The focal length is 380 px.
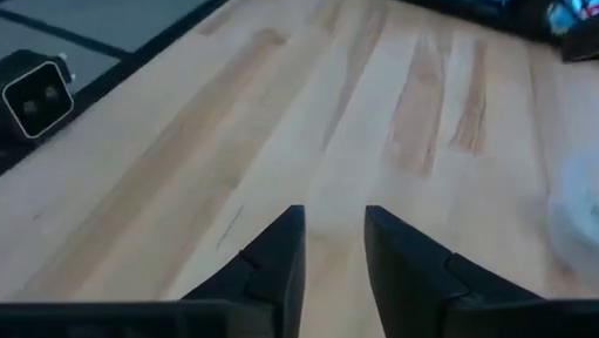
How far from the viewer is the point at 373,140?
328 mm

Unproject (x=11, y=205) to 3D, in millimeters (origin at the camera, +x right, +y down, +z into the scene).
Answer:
(-179, 23, 240)

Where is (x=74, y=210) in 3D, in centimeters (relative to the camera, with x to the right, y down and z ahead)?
(-14.2, 2.6, 24.4)

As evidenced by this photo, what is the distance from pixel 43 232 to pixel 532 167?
0.377 metres

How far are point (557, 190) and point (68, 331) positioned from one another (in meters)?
0.371

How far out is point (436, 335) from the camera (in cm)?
6.6

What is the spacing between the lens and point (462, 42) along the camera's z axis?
477 millimetres

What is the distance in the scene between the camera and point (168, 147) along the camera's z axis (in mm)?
291

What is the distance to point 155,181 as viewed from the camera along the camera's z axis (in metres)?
0.268

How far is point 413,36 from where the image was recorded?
46.8 cm

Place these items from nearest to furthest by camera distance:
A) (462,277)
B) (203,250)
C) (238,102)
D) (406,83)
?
(462,277), (203,250), (238,102), (406,83)

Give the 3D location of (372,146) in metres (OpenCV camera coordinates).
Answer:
(0.062, -0.020, 0.323)

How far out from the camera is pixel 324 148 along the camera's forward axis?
1.027 ft

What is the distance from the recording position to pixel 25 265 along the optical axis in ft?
0.711

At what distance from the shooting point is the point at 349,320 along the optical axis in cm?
22.1

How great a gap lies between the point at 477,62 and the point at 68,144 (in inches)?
16.89

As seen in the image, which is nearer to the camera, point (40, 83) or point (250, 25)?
point (40, 83)

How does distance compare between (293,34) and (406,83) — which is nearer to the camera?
(406,83)

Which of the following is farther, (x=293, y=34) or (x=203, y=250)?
(x=293, y=34)

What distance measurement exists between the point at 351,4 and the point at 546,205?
348mm

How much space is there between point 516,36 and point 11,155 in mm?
581

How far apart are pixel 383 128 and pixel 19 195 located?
0.909 ft

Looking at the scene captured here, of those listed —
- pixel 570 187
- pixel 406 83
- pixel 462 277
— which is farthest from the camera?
pixel 406 83
